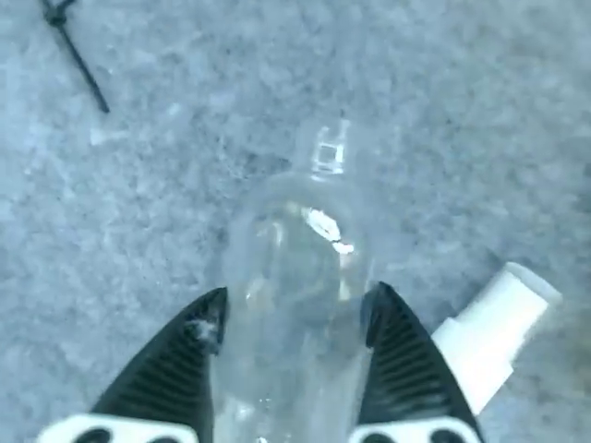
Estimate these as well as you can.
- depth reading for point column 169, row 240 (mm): 134
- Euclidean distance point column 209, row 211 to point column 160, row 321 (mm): 39
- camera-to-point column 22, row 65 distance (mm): 133
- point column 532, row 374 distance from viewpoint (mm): 126
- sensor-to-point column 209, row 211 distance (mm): 133
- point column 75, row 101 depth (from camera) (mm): 135
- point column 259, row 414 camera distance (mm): 132
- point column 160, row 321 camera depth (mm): 136
